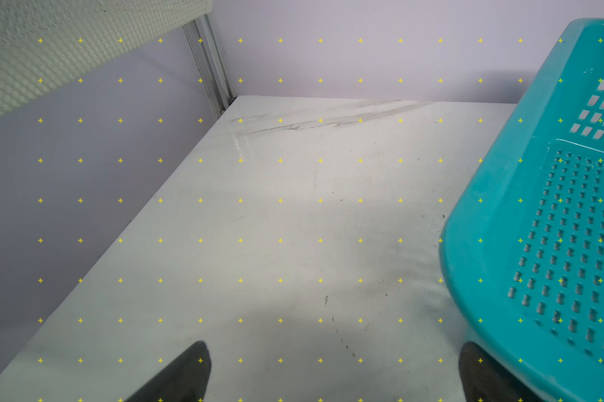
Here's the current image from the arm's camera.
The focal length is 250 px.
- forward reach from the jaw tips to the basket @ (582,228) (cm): 11.6
